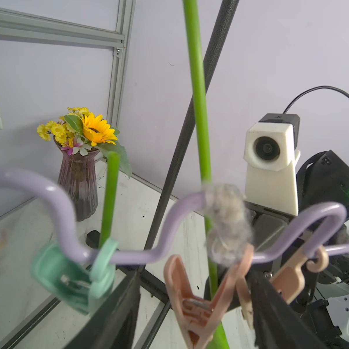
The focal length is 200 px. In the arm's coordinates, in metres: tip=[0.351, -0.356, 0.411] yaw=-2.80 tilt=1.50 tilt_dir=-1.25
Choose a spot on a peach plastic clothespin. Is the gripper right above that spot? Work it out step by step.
Peach plastic clothespin: pixel (195, 302)
Going straight down, the gripper lands at: (191, 293)
Error right in the image ≈ 0.002 m
Error up in the image ≈ -0.002 m
Image right, in the arm's axes = (cos(yaw), sin(yaw)) = (cos(-2.80), sin(-2.80)) = (-0.942, -0.335)
Image up, in the arm's axes = (-sin(yaw), cos(yaw)) = (0.335, -0.942)
Move = error right * image right + error up * image up = 0.002 * (-0.942, -0.335) + (-0.002) * (0.335, -0.942) = (-0.003, 0.001) m
Target = tip + move = (0.351, -0.356) + (-0.003, 0.001) = (0.348, -0.355) m
Distance to move = sqrt((-0.003)^2 + 0.001^2) = 0.003 m
Lined up (within 0.02 m)? 0.003 < 0.02, so yes
